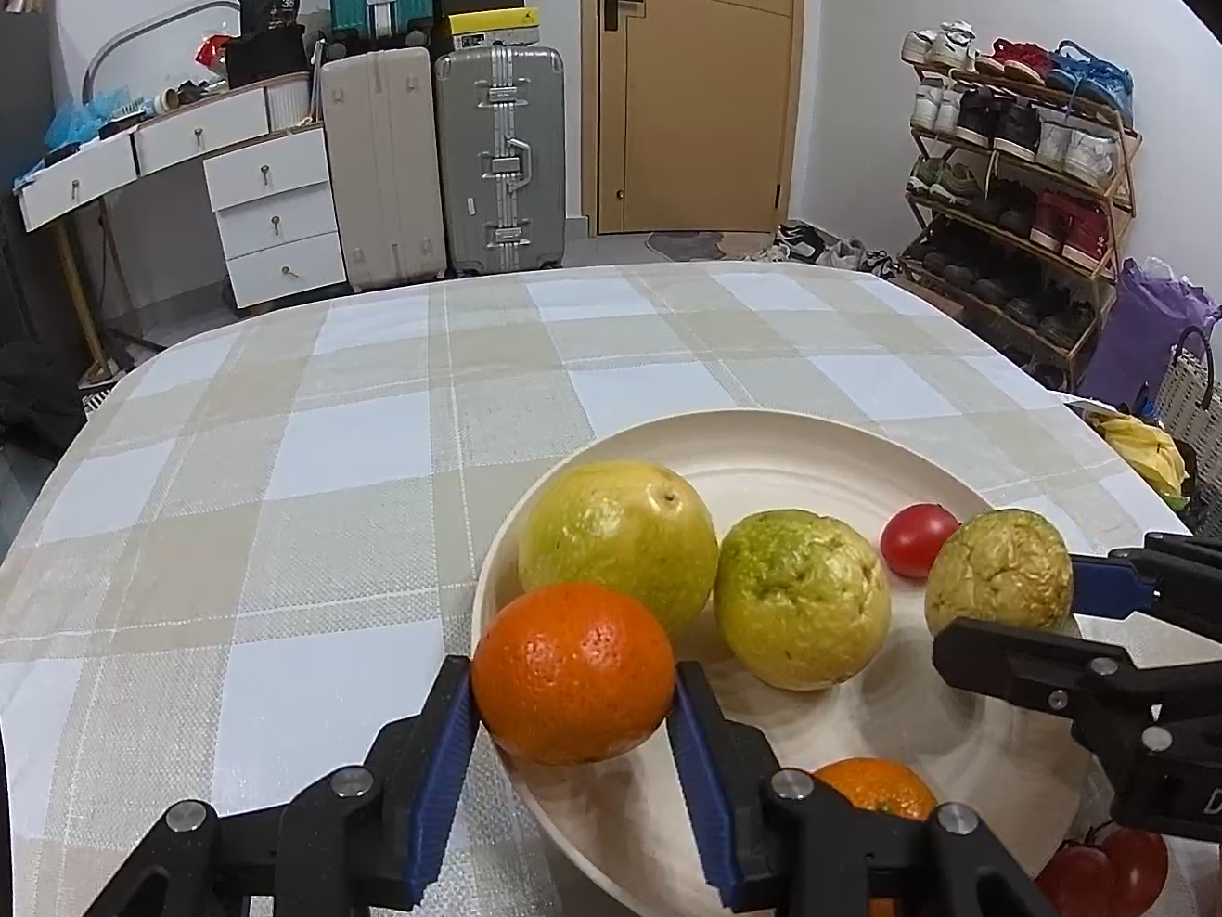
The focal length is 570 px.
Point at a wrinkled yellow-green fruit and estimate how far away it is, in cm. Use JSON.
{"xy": [1000, 571], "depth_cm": 11.6}
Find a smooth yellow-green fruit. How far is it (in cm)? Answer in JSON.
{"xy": [620, 538], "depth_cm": 12.9}
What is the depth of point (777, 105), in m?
1.819
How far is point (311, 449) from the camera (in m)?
0.249
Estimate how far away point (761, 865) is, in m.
0.065
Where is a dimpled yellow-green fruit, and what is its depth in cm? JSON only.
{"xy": [801, 599], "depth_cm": 12.6}
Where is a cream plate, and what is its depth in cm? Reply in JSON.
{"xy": [819, 464], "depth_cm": 21.3}
